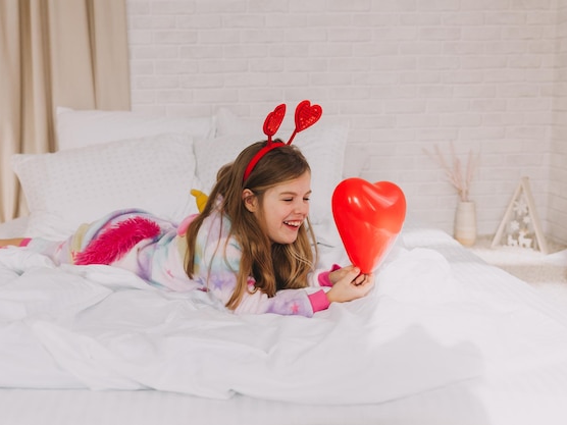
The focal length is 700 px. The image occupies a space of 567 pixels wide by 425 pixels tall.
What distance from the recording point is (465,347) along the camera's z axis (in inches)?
48.3

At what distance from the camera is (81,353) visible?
1221mm

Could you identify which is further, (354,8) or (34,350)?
(354,8)

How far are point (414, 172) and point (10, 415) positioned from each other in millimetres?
2658

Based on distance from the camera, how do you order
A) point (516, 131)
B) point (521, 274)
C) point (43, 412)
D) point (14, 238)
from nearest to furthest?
point (43, 412), point (14, 238), point (521, 274), point (516, 131)

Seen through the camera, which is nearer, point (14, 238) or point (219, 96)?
point (14, 238)

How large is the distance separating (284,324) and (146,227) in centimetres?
69

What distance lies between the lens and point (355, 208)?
1522mm

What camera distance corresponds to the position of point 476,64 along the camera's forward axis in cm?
342

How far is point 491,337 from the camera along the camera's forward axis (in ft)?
4.16

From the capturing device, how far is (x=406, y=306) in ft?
4.46

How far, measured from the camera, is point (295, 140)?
256cm

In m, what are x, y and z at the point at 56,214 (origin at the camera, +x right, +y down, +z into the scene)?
(-0.76, 0.01, 2.33)

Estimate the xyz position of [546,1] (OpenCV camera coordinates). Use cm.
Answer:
(128, -103, 338)

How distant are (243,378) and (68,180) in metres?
1.45

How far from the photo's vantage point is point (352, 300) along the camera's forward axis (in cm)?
158

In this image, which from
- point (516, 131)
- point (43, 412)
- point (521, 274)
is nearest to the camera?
point (43, 412)

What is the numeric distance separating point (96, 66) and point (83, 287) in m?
1.87

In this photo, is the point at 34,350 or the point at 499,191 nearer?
the point at 34,350

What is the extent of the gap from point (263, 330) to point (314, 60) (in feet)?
7.27

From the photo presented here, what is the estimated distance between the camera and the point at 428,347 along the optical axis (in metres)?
1.21

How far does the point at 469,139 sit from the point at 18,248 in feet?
7.64

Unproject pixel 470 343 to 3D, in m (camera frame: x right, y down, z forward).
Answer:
(0.33, 0.23, 1.24)
